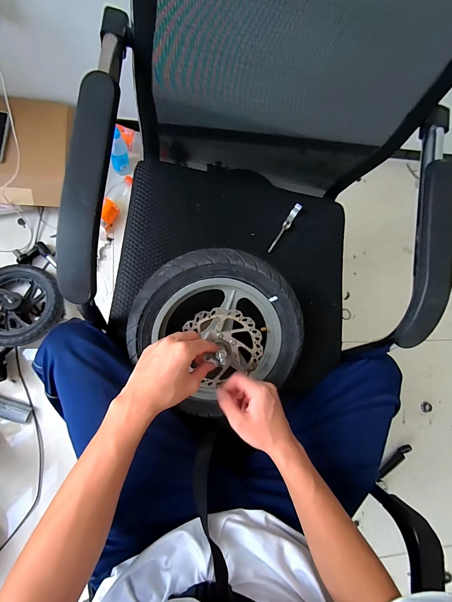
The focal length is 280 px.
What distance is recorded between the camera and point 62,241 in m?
0.319

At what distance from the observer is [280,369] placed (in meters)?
0.486

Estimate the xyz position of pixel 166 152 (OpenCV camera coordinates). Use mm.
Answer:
(-223, -527, 1071)

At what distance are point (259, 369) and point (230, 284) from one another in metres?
0.161

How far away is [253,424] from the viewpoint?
358 millimetres

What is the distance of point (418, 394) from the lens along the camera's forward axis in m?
1.101

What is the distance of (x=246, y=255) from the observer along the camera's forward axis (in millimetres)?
435

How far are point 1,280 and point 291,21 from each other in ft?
3.119

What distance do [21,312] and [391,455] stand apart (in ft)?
4.575

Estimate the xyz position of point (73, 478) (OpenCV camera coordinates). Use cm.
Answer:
(-16.2, 19.0, 26.4)

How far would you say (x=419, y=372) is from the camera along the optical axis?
1135 millimetres

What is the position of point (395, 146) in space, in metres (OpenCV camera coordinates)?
(0.293, -0.261, 0.542)

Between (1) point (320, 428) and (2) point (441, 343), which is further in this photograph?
(2) point (441, 343)

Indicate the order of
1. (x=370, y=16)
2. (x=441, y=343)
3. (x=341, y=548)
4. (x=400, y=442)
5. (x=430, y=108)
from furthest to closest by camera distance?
(x=441, y=343) > (x=400, y=442) > (x=430, y=108) > (x=370, y=16) > (x=341, y=548)

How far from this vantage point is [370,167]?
0.610 m

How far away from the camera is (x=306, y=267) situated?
0.612 m

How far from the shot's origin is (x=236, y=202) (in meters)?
0.612

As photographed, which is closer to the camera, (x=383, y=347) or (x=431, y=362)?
(x=383, y=347)

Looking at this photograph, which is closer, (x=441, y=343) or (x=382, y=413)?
(x=382, y=413)

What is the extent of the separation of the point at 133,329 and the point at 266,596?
389mm

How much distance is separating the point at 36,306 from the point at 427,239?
1.001 m

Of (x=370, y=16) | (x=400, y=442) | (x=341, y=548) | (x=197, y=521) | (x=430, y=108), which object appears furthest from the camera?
(x=400, y=442)

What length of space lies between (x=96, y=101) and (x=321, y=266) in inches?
18.66
